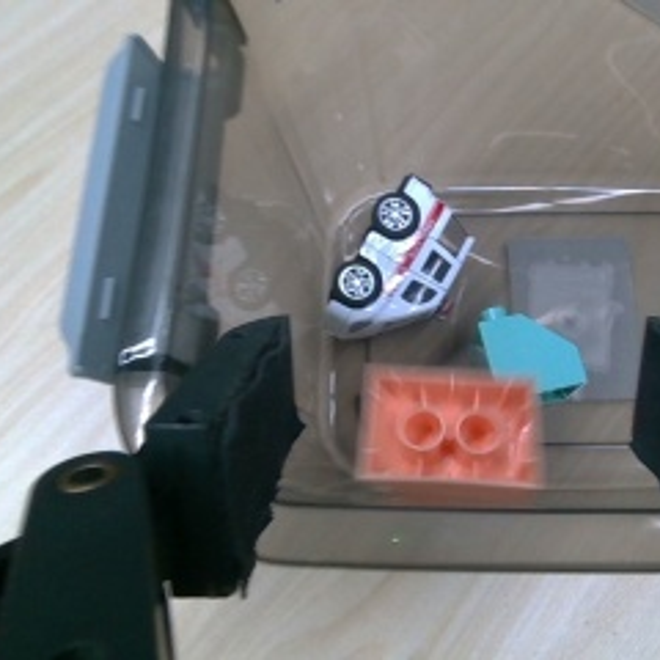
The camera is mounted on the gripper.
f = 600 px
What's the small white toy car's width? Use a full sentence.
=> To fit around the small white toy car, the fingers should spread 3.6 centimetres.
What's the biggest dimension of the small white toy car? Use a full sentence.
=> In the real world, the longest dimension of the small white toy car is about 5.7 centimetres.
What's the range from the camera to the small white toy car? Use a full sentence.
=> The small white toy car is at a depth of 20.8 centimetres.
